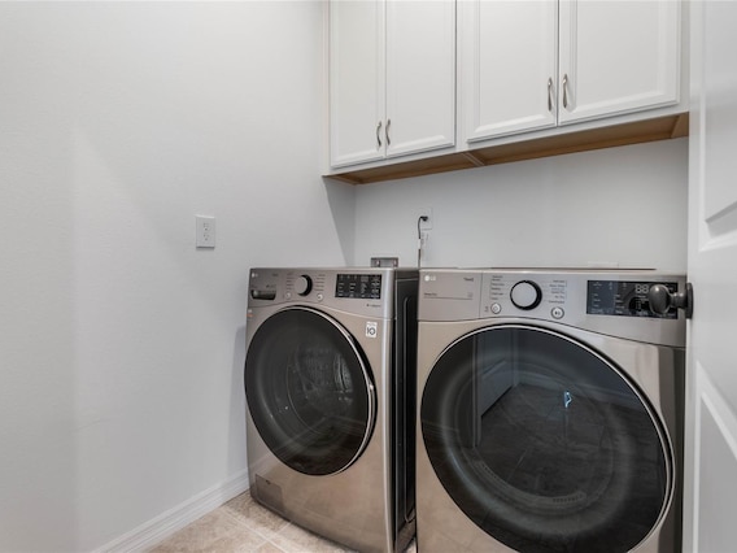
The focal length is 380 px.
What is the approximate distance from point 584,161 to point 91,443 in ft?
6.74

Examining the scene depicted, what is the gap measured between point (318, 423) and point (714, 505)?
1044 mm

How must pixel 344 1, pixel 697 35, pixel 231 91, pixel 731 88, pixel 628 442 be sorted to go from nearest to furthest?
1. pixel 731 88
2. pixel 697 35
3. pixel 628 442
4. pixel 231 91
5. pixel 344 1

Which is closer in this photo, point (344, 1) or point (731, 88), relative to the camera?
point (731, 88)

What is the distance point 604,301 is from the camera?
35.1 inches

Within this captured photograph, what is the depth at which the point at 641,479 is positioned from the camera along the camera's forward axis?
33.5 inches

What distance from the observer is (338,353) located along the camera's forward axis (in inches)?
48.8

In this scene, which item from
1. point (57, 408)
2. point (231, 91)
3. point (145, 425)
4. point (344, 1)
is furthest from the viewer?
point (344, 1)

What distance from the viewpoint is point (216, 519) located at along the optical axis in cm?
140

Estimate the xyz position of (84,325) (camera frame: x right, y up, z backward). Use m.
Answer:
(-0.84, -0.14, -1.11)

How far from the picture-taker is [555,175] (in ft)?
5.34

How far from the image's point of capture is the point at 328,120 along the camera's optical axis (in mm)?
1900

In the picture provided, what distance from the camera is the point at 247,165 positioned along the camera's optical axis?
61.9 inches

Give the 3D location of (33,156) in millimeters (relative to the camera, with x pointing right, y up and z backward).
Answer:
(-896, 321, -1005)

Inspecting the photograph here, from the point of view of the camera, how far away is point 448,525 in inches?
43.2

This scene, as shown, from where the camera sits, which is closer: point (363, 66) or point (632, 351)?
point (632, 351)

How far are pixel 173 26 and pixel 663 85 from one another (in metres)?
1.63

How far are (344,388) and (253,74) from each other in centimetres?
134

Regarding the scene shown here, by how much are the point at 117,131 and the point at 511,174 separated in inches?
60.8

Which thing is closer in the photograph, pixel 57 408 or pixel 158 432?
pixel 57 408

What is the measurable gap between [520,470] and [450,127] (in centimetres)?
124

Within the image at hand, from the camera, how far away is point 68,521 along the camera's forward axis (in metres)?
1.09

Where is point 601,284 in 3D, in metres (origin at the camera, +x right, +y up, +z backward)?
(0.56, -0.02, -0.90)
